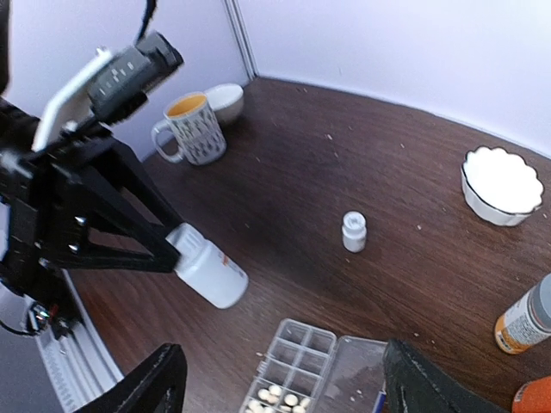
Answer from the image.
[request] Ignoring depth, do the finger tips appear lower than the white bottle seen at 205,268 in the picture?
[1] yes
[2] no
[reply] [1] yes
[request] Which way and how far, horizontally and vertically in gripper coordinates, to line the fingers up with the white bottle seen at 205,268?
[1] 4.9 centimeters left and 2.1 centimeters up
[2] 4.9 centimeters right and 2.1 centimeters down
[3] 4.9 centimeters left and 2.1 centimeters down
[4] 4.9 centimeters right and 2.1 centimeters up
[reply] [3] 4.9 centimeters left and 2.1 centimeters down
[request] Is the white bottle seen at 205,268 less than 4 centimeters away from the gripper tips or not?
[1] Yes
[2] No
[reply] [2] No
